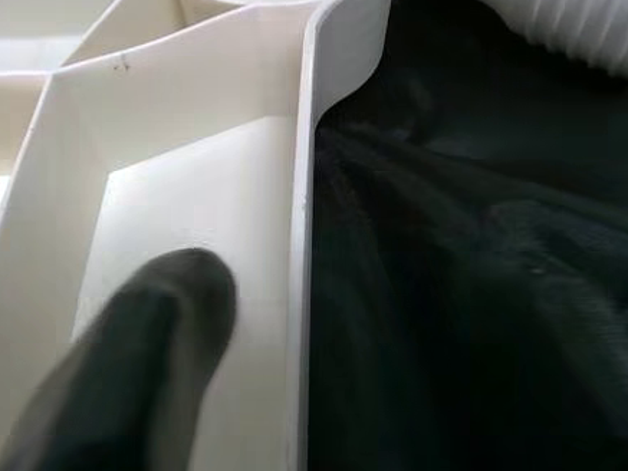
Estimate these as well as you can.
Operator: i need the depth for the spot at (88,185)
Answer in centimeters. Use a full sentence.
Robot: From the lens, the spot at (88,185) is about 14.0 cm away.
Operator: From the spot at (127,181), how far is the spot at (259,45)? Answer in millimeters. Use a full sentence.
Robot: A straight line from the spot at (127,181) to the spot at (259,45) would be 49 mm long.
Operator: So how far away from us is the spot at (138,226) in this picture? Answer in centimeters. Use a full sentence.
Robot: Seen from the camera, the spot at (138,226) lies at a depth of 14.1 cm.
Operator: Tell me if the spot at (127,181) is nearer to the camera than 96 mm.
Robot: No.
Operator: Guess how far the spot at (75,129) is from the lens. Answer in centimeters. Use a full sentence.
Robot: The spot at (75,129) has a depth from the camera of 13.7 cm.
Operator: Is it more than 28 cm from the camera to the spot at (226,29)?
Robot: No.
